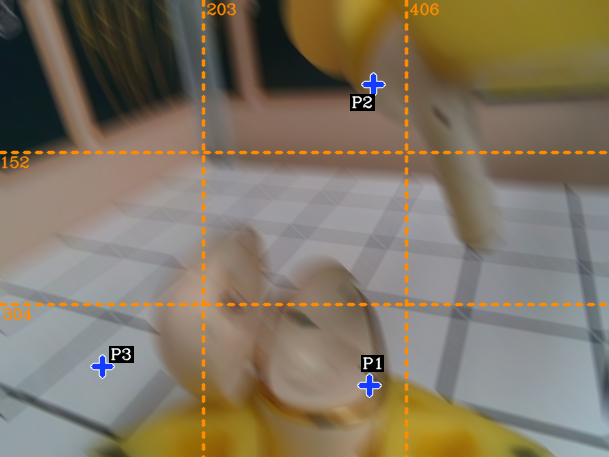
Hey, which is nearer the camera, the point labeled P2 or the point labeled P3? Should be the point labeled P2.
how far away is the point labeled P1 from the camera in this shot The depth is 6.9 cm.
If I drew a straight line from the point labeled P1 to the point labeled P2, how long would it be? Around 4.5 cm, point to point.
